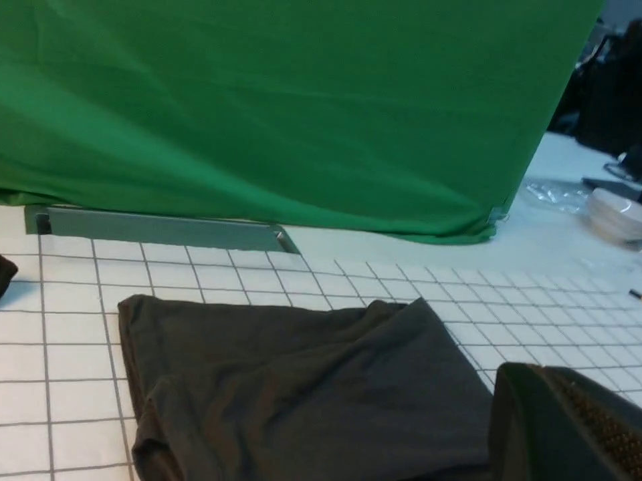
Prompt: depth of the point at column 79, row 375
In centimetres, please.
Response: approx. 44.7 cm

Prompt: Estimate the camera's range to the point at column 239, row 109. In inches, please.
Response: approx. 25.6 in

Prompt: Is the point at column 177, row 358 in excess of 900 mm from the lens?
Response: no

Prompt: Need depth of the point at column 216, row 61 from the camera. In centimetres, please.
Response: approx. 61.2 cm

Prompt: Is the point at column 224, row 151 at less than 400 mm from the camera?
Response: no

